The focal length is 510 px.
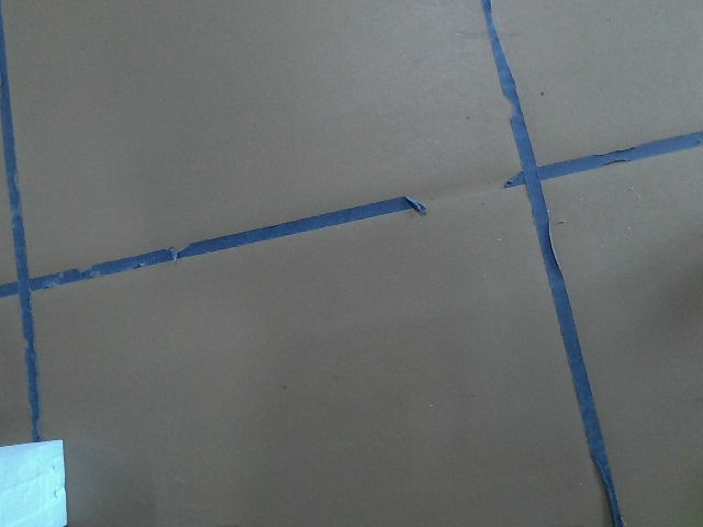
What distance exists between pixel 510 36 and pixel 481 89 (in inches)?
1.78

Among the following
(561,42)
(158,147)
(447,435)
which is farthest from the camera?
(158,147)

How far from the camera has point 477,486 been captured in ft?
1.108

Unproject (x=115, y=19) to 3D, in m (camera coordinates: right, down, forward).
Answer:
(-0.195, -0.200, 0.418)

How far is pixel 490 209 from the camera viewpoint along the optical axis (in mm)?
359

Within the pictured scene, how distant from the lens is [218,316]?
1.231 ft

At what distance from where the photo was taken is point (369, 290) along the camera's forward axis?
0.363m

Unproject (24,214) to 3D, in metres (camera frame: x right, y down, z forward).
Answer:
(-0.263, -0.038, 0.406)

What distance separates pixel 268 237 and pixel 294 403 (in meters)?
0.122

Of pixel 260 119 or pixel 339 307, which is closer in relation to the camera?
pixel 339 307

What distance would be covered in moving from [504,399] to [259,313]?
0.181 metres

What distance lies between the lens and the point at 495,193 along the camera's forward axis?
360 millimetres

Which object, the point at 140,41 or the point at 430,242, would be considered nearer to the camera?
the point at 430,242

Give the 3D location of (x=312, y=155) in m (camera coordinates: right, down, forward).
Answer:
(-0.030, -0.080, 0.381)

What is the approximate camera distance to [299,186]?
0.380m

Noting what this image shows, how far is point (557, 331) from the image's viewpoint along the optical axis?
13.53 inches

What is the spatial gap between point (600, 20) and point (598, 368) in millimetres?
248

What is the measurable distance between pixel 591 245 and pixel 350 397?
0.196 meters

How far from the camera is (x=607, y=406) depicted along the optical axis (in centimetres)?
33.4

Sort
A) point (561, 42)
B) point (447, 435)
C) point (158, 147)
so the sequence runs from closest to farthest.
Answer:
point (447, 435)
point (561, 42)
point (158, 147)

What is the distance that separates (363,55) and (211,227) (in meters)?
0.174

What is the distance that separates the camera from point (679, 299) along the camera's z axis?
336mm

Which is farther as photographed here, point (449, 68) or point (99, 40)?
point (99, 40)
